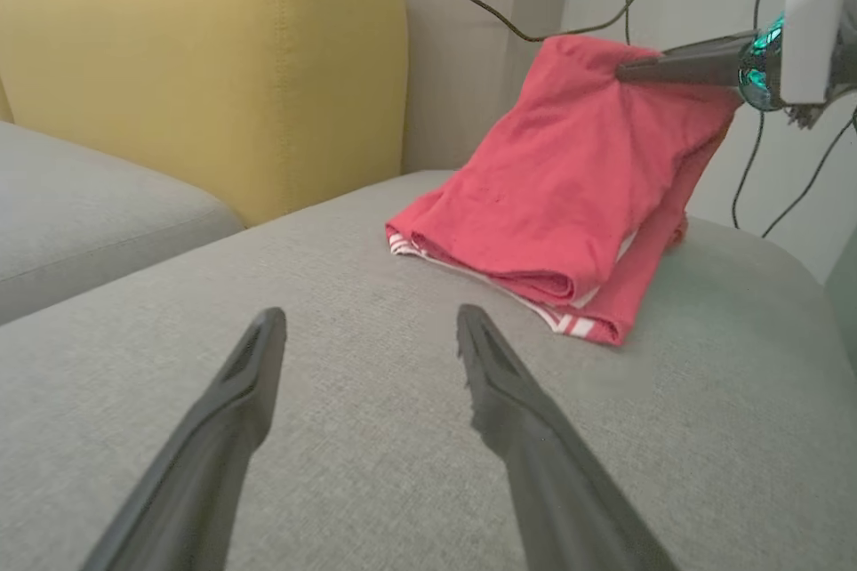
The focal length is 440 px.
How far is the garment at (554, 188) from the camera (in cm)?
31.1
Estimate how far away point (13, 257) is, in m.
0.407
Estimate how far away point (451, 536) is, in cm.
14.9
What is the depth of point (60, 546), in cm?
13.8
